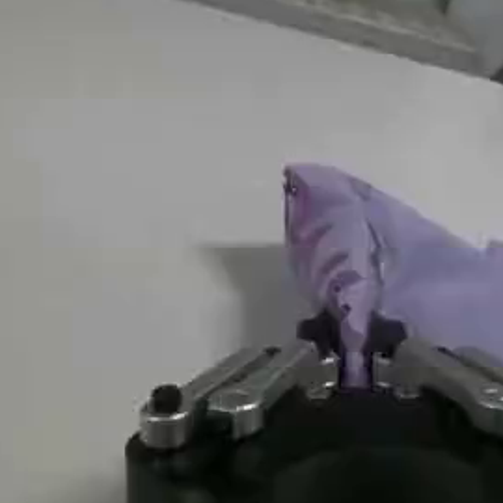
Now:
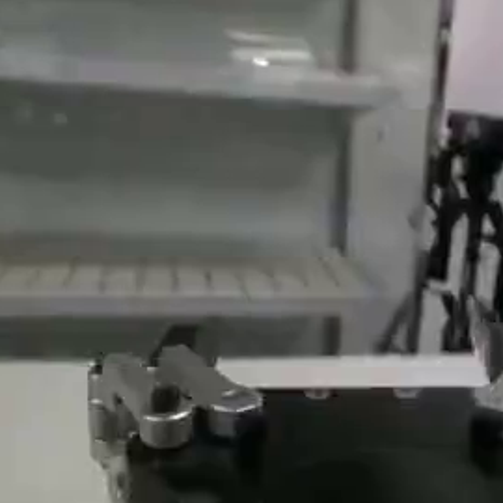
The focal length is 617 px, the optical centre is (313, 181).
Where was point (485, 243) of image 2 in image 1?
out of view
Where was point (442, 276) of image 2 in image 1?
out of view
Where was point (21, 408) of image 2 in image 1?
[146, 18]
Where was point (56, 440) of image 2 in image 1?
[179, 45]
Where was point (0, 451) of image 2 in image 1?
[130, 38]
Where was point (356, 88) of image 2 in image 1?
out of view
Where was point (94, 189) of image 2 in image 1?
out of view
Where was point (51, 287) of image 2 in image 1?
out of view
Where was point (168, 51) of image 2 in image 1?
out of view
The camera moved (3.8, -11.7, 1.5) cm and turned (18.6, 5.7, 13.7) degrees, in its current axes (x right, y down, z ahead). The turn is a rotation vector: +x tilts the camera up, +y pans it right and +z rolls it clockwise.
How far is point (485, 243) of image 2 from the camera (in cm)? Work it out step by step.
Same point in image 1: out of view, so can't triangulate
Estimated depth ≈ 123.9 cm
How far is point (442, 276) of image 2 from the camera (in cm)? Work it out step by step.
Same point in image 1: out of view, so can't triangulate
Estimated depth ≈ 139.4 cm
